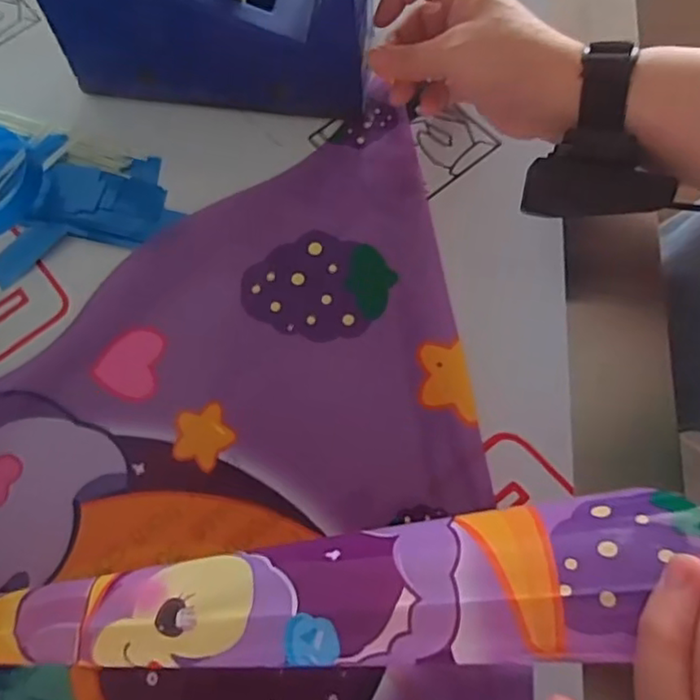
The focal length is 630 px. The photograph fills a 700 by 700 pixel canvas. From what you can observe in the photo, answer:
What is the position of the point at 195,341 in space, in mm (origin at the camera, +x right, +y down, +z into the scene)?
(-95, -5, 385)

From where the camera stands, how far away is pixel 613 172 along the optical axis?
1.081ft

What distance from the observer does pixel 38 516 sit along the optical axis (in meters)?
0.352

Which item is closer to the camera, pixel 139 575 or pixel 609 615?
pixel 609 615

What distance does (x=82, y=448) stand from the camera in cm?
36.3

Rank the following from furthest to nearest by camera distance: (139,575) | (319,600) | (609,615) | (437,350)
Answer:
1. (437,350)
2. (139,575)
3. (319,600)
4. (609,615)

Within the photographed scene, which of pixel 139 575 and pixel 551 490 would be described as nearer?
pixel 139 575

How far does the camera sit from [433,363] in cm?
37.9

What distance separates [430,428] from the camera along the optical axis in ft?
1.201

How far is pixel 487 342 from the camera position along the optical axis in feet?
1.254

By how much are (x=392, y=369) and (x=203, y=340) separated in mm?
117

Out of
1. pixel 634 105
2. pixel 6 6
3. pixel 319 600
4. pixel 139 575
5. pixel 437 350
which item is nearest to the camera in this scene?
pixel 319 600

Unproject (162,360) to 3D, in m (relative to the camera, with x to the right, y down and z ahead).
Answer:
(-0.115, 0.007, 0.381)

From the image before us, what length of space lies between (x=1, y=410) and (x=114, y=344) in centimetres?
7.5

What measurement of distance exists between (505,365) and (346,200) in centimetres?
14.4

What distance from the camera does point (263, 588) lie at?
255mm

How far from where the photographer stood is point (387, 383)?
0.375 m

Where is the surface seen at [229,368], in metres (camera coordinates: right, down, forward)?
(-0.073, 0.011, 0.379)

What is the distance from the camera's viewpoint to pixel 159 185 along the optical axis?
41.8cm

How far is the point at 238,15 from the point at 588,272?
290 millimetres

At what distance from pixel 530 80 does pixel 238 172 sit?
7.54 inches

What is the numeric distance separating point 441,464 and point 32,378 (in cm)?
24.7

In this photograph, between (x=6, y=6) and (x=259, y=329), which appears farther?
(x=6, y=6)
